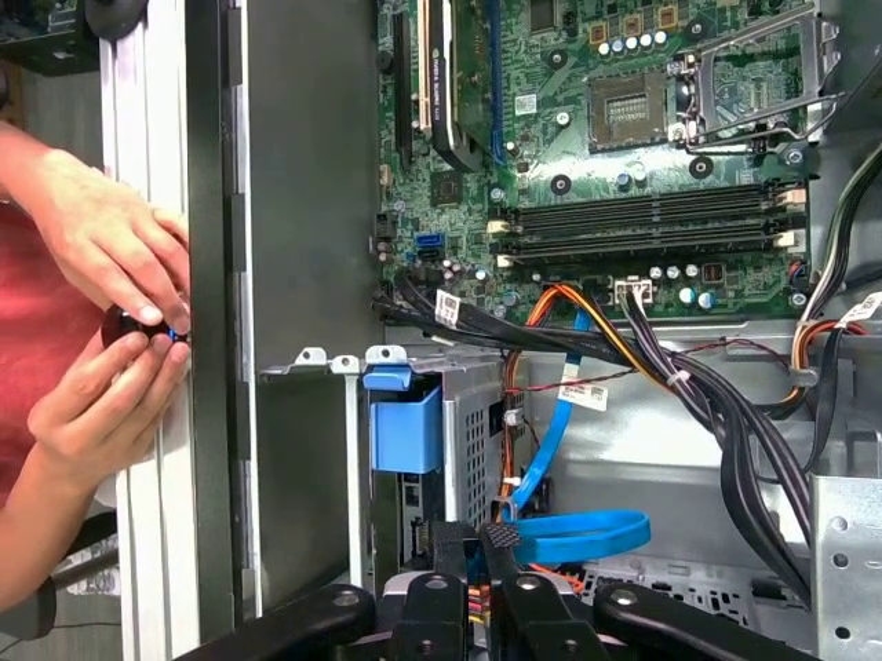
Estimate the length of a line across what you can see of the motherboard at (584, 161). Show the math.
Physical size ~ 24.7 cm
Edges: (381, 161), (811, 161)
Size in pixels = 811 - 381 = 430 px
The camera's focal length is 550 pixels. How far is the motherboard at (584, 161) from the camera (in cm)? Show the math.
Depth = focal length * physical size / size in pixels = 550 * 24.7 / 430 = 31.6 cm
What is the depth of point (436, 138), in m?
0.28
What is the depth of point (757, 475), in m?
0.22
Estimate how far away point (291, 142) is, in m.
0.26
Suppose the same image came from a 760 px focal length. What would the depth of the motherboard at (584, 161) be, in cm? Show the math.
Depth = focal length * physical size / size in pixels = 760 * 24.7 / 430 = 43.7 cm
